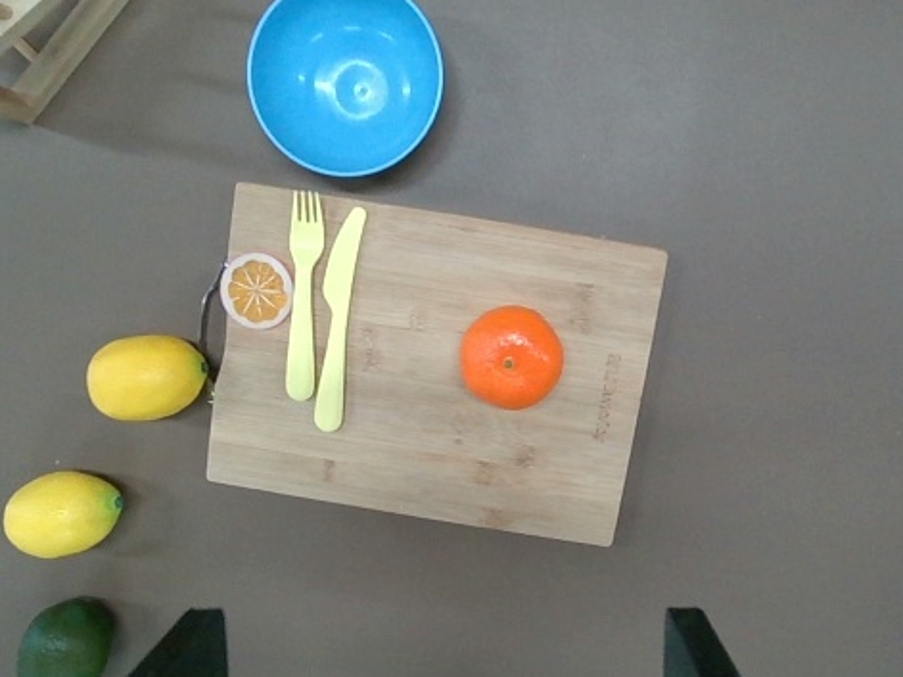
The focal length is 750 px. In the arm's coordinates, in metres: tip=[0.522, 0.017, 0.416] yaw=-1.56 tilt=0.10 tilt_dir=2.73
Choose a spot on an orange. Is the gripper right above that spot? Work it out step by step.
Orange: at (512, 355)
Going straight down, the gripper lands at: (501, 341)
Error right in the image ≈ 0.008 m
Error up in the image ≈ -0.009 m
Image right, in the arm's axes = (cos(yaw), sin(yaw)) = (cos(-1.56), sin(-1.56)) = (0.011, -1.000)
Image up, in the arm's axes = (-sin(yaw), cos(yaw)) = (1.000, 0.011)
Move = error right · image right + error up · image up = 0.008 · (0.011, -1.000) + (-0.009) · (1.000, 0.011) = (-0.009, -0.008) m
Goal = tip + move = (0.522, 0.017) + (-0.009, -0.008) = (0.513, 0.009) m
Distance to move = √((-0.009)² + (-0.008)²) = 0.012 m
Lined up (within 0.02 m)? 0.012 < 0.02, so yes
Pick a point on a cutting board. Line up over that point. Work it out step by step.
Cutting board: at (422, 449)
Going straight down, the gripper lands at: (501, 341)
Error right in the image ≈ -0.065 m
Error up in the image ≈ -0.094 m
Image right, in the arm's axes = (cos(yaw), sin(yaw)) = (cos(-1.56), sin(-1.56)) = (0.011, -1.000)
Image up, in the arm's axes = (-sin(yaw), cos(yaw)) = (1.000, 0.011)
Move = error right · image right + error up · image up = -0.065 · (0.011, -1.000) + (-0.094) · (1.000, 0.011) = (-0.095, 0.064) m
Goal = tip + move = (0.522, 0.017) + (-0.095, 0.064) = (0.427, 0.081) m
Distance to move = √((-0.095)² + 0.064²) = 0.115 m
Lined up already (within 0.02 m)? 0.115 ≥ 0.02, so no
